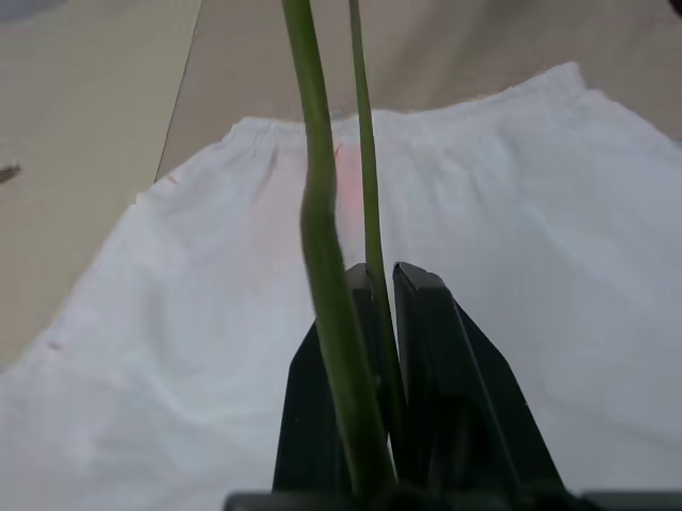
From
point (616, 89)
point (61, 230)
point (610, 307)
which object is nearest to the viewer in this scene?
point (610, 307)

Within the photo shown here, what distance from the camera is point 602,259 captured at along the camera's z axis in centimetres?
19.4

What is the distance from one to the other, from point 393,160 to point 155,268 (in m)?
0.176

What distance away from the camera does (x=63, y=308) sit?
0.296m

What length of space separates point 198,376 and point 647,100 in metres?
0.294

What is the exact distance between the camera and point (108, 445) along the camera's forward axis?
0.234 m

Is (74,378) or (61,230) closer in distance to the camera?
(74,378)

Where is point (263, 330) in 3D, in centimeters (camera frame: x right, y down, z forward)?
(-4.2, 4.0, 23.0)

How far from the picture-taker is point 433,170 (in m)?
0.249

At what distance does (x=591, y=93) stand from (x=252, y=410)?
26.2 cm

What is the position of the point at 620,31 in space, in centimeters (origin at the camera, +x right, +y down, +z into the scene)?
(17.7, -14.3, 25.9)

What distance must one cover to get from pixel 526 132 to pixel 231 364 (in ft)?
0.702

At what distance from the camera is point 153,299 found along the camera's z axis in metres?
0.273

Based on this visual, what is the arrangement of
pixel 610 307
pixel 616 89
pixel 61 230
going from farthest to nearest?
1. pixel 61 230
2. pixel 616 89
3. pixel 610 307

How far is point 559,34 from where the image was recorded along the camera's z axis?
0.274 metres

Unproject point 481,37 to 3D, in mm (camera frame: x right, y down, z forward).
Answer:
(102, -159, 298)

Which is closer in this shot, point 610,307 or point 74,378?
point 610,307

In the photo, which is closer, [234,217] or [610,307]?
[610,307]

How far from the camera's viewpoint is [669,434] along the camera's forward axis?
15.7cm

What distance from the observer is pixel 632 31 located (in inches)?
10.06

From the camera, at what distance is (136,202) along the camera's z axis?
0.327m

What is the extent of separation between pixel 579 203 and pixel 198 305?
0.221 meters

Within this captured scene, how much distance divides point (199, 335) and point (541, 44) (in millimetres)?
290
